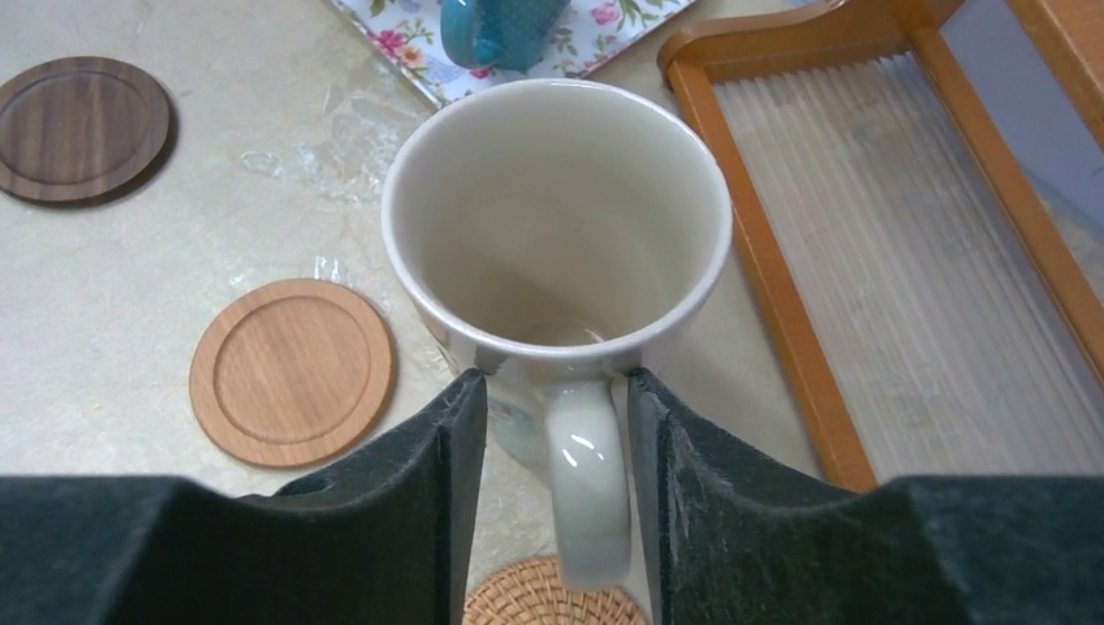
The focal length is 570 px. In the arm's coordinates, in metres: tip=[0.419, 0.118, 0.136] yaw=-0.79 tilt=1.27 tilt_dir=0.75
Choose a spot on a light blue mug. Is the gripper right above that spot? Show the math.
Light blue mug: pixel (496, 31)
Going straight down, the gripper lands at: (556, 379)
Error right in the image: about -0.026 m
Error up in the image: about 0.200 m
Image right, in the arm's axes = (cos(yaw), sin(yaw)) = (cos(-0.79), sin(-0.79)) = (0.704, -0.710)
Image up, in the arm's axes = (-sin(yaw), cos(yaw)) = (0.710, 0.704)
Move = error right * image right + error up * image up = -0.026 * (0.704, -0.710) + 0.200 * (0.710, 0.704) = (0.124, 0.159) m
Goal = tip + move = (0.419, 0.118) + (0.124, 0.159) = (0.543, 0.277) m
Length of the move = sqrt(0.124^2 + 0.159^2) = 0.202 m
Lined up (within 0.02 m)? 0.202 >= 0.02, so no
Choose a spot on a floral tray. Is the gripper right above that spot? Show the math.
Floral tray: pixel (603, 25)
Going straight down, the gripper lands at: (556, 379)
Error right in the image: about 0.037 m
Error up in the image: about 0.259 m
Image right, in the arm's axes = (cos(yaw), sin(yaw)) = (cos(-0.79), sin(-0.79)) = (0.704, -0.710)
Image up, in the arm's axes = (-sin(yaw), cos(yaw)) = (0.710, 0.704)
Move = error right * image right + error up * image up = 0.037 * (0.704, -0.710) + 0.259 * (0.710, 0.704) = (0.210, 0.156) m
Goal = tip + move = (0.419, 0.118) + (0.210, 0.156) = (0.629, 0.274) m
Length of the move = sqrt(0.210^2 + 0.156^2) = 0.262 m
Lined up (within 0.02 m)? 0.262 >= 0.02, so no
